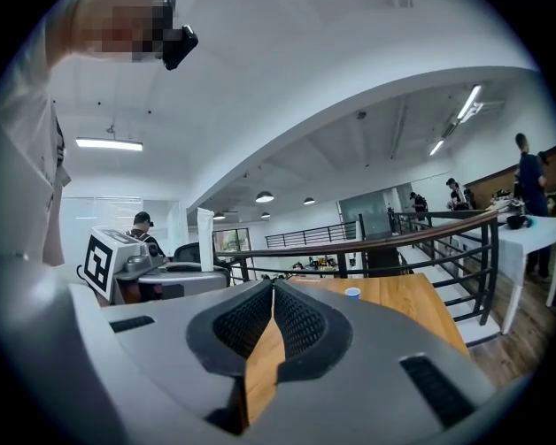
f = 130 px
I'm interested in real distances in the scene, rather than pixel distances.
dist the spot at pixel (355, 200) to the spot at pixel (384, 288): 6.8 metres
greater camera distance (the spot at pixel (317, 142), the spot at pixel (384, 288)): the spot at pixel (317, 142)
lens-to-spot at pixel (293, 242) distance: 8.0 metres
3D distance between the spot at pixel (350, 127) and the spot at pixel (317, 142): 1.1 metres
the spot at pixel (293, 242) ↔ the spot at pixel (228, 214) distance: 4.1 metres
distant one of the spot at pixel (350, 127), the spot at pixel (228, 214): the spot at pixel (228, 214)
